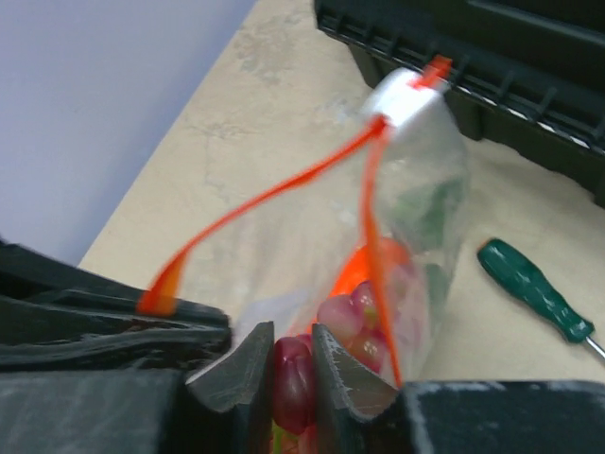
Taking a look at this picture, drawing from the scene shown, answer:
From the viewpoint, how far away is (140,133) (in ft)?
1.724

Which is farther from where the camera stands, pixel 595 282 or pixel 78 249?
pixel 78 249

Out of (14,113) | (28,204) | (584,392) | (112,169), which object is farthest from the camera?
(112,169)

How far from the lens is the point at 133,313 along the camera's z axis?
0.123 meters

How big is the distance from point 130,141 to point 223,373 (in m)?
0.493

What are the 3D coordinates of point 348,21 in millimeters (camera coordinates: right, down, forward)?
(35, -157, 315)

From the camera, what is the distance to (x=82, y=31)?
1.417ft

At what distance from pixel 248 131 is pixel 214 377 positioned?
1.352 feet

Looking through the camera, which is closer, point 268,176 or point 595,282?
point 595,282

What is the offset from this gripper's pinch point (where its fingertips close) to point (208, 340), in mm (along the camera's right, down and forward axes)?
(-28, 0, -9)

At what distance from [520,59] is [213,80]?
1.313ft

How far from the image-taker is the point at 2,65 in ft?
1.276

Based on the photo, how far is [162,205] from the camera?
0.484m

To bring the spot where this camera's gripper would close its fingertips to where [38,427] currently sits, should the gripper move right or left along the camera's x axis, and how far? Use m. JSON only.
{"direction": "left", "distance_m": 0.018}

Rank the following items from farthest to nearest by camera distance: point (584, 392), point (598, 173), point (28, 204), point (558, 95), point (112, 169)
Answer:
1. point (112, 169)
2. point (28, 204)
3. point (598, 173)
4. point (558, 95)
5. point (584, 392)

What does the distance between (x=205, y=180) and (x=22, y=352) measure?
39.4 cm

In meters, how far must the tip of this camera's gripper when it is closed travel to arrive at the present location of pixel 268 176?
0.306

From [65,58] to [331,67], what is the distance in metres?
0.284

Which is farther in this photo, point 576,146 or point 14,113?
point 14,113

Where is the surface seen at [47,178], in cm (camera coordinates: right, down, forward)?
(-28.8, -5.5, 45.9)

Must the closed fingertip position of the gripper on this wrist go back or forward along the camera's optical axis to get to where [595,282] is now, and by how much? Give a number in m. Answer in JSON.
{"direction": "forward", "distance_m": 0.137}

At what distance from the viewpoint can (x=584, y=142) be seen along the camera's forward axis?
0.216 m

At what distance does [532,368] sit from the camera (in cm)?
27.8

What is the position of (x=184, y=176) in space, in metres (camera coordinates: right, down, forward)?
(-0.140, -0.060, 0.487)

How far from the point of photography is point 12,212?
0.443 m

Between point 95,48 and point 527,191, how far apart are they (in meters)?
0.455

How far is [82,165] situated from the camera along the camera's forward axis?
1.585 ft
